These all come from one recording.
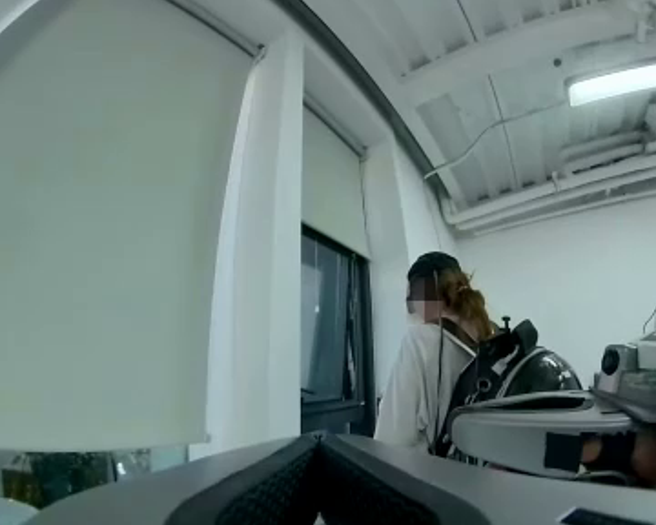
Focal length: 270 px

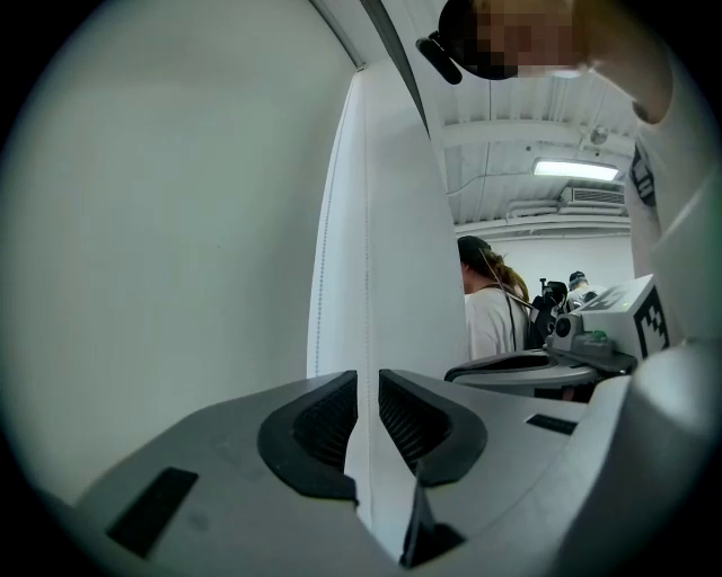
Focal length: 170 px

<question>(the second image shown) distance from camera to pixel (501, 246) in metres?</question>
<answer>Around 2.215 m.</answer>
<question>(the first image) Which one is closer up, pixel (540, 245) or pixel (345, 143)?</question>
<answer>Pixel (345, 143).</answer>
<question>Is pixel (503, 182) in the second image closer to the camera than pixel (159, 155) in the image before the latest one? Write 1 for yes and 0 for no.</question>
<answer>0</answer>
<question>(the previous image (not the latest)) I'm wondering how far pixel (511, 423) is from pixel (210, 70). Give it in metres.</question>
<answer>Around 1.174 m.</answer>
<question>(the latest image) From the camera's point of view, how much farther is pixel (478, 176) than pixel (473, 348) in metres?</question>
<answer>Around 1.189 m.</answer>
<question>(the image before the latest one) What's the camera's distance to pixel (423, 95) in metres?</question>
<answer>Around 1.566 m.</answer>
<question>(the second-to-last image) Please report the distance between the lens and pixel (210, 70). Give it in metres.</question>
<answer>Around 0.843 m.</answer>
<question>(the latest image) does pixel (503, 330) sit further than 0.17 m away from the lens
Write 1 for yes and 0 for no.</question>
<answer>1</answer>
